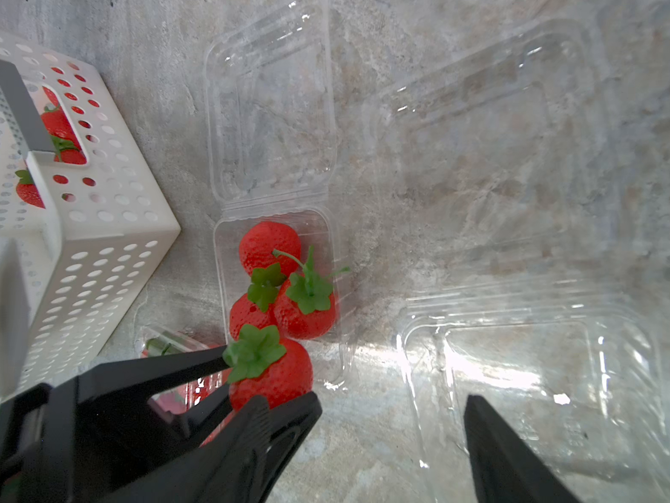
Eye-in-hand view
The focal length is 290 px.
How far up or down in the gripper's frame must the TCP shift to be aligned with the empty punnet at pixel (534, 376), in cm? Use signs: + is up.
-3.6
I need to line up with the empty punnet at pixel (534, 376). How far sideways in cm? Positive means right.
+8.5
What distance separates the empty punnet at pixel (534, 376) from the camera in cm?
15.0
